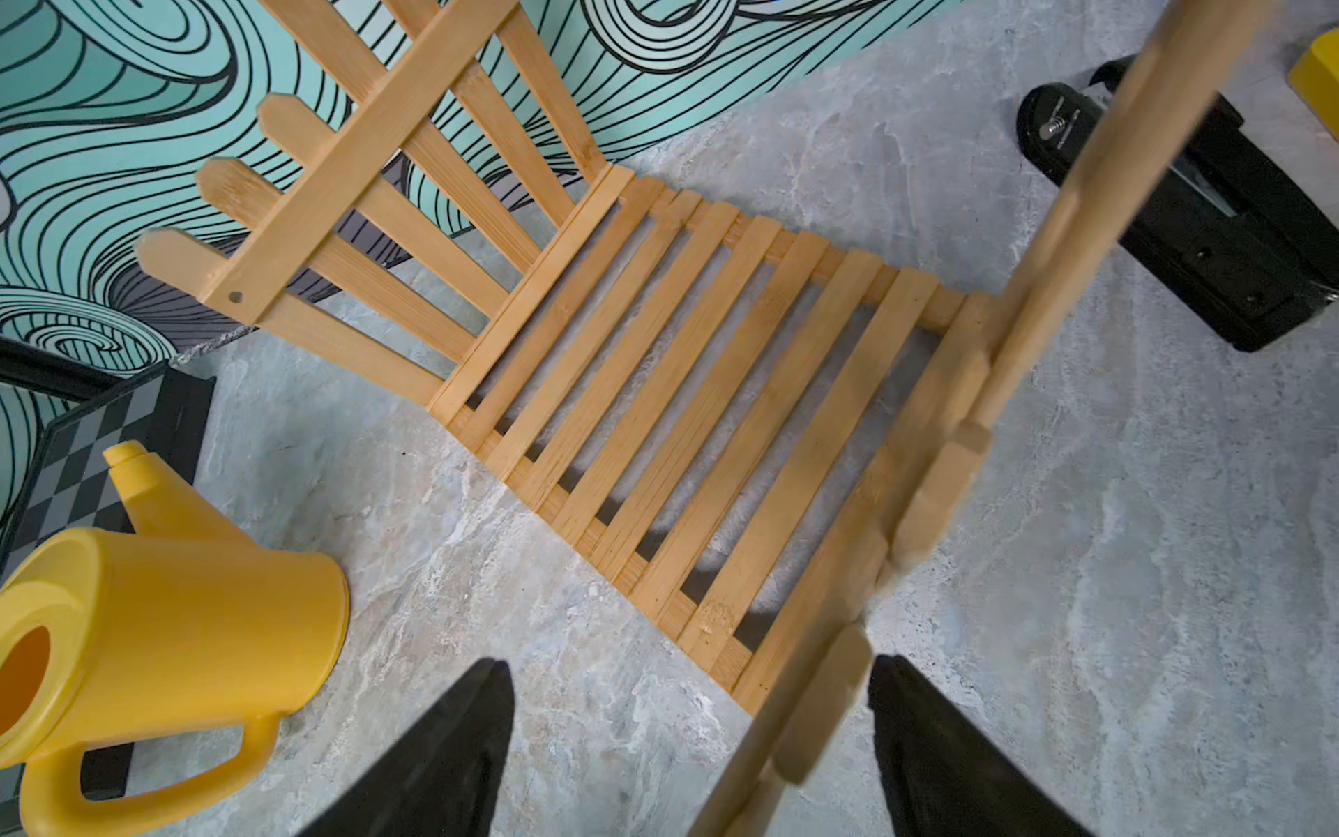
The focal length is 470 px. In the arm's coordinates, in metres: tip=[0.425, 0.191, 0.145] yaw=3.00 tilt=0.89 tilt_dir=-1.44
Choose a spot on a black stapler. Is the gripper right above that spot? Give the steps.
Black stapler: pixel (1229, 234)
Where the gripper would land: (773, 649)
Error right in the image ≈ 0.204 m
Error up in the image ≈ 0.155 m
Image right, in the arm's axes = (cos(yaw), sin(yaw)) = (cos(3.00), sin(3.00)) = (-0.990, 0.141)
Image up, in the arm's axes = (-sin(yaw), cos(yaw)) = (-0.141, -0.990)
Move = error right × image right + error up × image up = 0.204 × (-0.990, 0.141) + 0.155 × (-0.141, -0.990) = (-0.224, -0.125) m
Target = tip + move = (0.425, 0.191) + (-0.224, -0.125) = (0.201, 0.066) m
Distance to move = √((-0.224)² + (-0.125)²) = 0.257 m
Lined up (within 0.02 m)? 0.257 ≥ 0.02, so no
